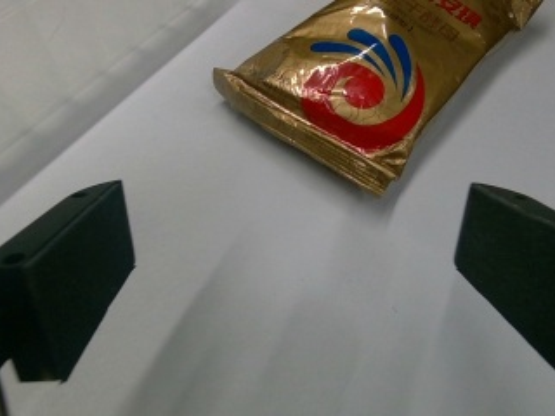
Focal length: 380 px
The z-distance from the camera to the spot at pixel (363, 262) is 14.0 cm.
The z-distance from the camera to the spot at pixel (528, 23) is 22.9 cm.
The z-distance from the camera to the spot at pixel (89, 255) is 7.6 cm.
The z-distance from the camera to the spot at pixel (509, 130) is 18.0 cm.
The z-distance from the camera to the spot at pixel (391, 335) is 12.6 cm.
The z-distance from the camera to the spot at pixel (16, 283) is 6.0 cm.
